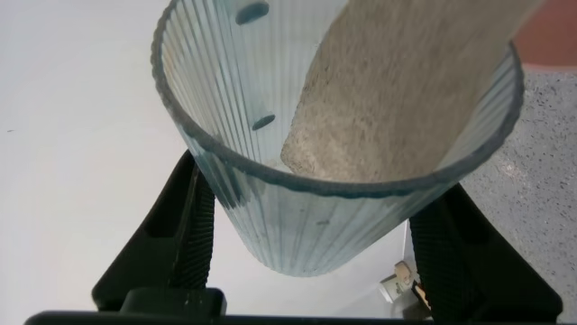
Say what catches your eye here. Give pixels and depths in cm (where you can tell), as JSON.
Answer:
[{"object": "ribbed pale blue-green cup", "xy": [297, 217]}, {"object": "bowl", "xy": [557, 36], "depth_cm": 12.6}]

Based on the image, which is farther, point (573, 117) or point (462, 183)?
point (462, 183)

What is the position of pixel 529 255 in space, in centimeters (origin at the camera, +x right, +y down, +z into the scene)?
(29.1, 11.0, 34.0)

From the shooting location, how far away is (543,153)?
0.243 metres

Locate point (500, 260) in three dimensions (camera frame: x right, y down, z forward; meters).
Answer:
(0.055, 0.025, 0.072)

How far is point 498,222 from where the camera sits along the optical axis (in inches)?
14.35

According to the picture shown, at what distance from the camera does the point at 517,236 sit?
34.3 cm

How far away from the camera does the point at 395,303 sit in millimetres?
1230

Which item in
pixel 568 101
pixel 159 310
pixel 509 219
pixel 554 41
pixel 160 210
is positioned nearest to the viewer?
pixel 159 310

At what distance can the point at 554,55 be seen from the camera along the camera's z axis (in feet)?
0.403

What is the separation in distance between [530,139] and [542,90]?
0.052 metres

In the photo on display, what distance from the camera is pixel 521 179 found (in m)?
0.282

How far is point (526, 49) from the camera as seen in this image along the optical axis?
131 millimetres

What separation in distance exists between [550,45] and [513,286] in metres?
0.118

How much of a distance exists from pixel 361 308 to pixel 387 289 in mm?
141

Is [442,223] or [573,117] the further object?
[573,117]

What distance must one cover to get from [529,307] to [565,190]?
256 millimetres

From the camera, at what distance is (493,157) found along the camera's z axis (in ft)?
1.002
